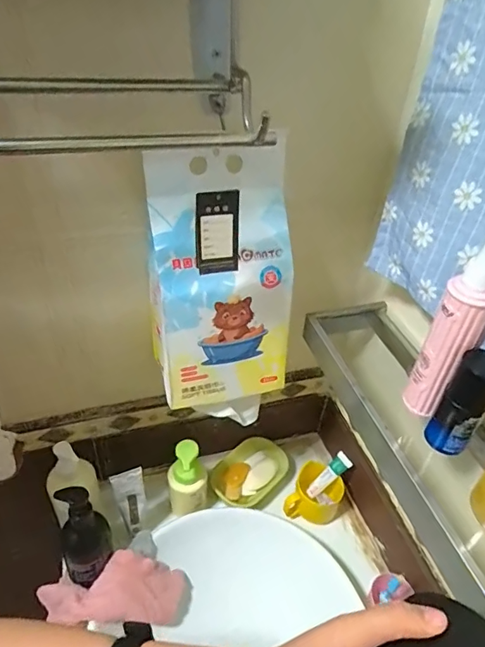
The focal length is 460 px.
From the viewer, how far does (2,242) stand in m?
0.484

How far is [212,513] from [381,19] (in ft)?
2.451

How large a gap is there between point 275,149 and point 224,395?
1.031 ft

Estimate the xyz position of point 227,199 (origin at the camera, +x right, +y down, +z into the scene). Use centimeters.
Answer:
(-1.3, -11.2, 41.5)

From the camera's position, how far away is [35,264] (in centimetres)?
53.5

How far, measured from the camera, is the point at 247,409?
66.3cm

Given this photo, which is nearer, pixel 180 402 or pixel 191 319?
pixel 191 319

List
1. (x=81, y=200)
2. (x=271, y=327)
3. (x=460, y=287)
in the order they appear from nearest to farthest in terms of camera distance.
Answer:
(x=460, y=287) → (x=81, y=200) → (x=271, y=327)

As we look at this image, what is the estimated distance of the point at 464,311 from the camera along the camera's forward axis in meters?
0.413

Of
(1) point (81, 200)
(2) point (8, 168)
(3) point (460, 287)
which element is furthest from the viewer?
(1) point (81, 200)

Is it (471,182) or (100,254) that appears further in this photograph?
(100,254)

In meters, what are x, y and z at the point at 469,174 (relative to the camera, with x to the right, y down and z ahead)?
(0.212, -0.139, 0.429)

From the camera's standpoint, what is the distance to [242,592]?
2.470 feet

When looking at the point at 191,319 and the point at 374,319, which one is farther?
the point at 374,319

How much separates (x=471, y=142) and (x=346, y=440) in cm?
65.0

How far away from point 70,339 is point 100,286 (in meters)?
0.095

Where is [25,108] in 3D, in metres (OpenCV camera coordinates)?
(-0.182, -0.180, 0.385)

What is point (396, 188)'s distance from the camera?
0.508m

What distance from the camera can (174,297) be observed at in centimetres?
50.6

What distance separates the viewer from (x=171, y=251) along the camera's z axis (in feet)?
1.670

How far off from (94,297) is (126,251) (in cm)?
8.9

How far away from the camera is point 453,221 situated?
45.3cm

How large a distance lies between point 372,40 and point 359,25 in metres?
0.035
